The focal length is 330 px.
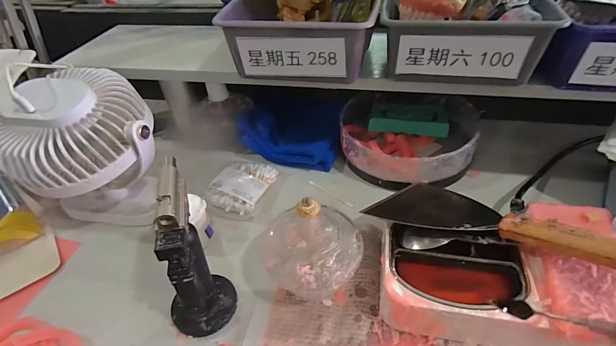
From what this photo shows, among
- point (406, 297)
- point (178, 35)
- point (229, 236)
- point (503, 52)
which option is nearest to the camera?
point (406, 297)

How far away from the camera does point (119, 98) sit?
1.100 ft

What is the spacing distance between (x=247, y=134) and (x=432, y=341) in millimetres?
331

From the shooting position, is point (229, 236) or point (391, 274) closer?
point (391, 274)

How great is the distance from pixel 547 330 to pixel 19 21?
2.324 ft

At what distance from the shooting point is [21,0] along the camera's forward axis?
477 millimetres

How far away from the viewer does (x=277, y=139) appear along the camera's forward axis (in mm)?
469

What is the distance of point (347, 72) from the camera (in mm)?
344

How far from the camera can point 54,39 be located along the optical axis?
56.0 centimetres

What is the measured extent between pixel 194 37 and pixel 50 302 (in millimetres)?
399

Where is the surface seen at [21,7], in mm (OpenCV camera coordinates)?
(-414, -240, 475)

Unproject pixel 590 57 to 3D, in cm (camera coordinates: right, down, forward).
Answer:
(25.3, -10.3, 29.4)

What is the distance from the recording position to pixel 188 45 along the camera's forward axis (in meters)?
0.496

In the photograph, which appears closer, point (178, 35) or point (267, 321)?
point (267, 321)

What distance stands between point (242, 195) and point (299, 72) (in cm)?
16.0

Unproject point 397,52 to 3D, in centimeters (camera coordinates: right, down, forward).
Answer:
(8.9, -12.1, 32.7)

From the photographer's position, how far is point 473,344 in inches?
10.99

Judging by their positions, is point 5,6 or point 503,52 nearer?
point 503,52

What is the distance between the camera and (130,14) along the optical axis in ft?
1.780

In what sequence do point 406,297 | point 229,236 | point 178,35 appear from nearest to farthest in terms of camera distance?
point 406,297 < point 229,236 < point 178,35

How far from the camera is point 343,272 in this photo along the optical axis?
0.923ft

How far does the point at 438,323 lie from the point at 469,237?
80 millimetres

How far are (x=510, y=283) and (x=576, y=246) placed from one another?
55 mm
